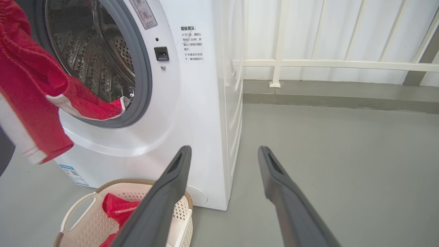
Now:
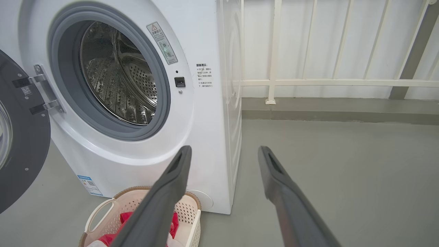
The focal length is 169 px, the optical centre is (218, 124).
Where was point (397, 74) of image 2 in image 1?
[416, 58]
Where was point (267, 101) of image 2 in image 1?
[271, 84]
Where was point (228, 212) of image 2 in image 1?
[224, 208]
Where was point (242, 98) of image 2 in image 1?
[244, 80]
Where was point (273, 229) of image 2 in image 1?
[274, 228]
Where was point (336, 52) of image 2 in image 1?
[351, 30]
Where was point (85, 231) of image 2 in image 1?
[61, 230]
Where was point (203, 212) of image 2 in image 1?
[195, 207]
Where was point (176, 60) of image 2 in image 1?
[155, 23]
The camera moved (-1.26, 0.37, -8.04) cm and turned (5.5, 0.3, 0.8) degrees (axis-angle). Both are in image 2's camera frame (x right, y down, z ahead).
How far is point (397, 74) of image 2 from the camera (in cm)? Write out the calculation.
Same point in image 1: (416, 58)
Lens distortion: too large to triangulate
Depth ≈ 96.1 cm
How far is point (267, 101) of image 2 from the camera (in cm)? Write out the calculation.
Same point in image 1: (271, 84)
Lens distortion: small
Without the rotation = (271, 84) rotated by (-5.5, -0.3, -0.8) degrees = (269, 100)
Disparity in x = 269 - 267 = 2 px, too small to triangulate
Depth ≈ 116.0 cm
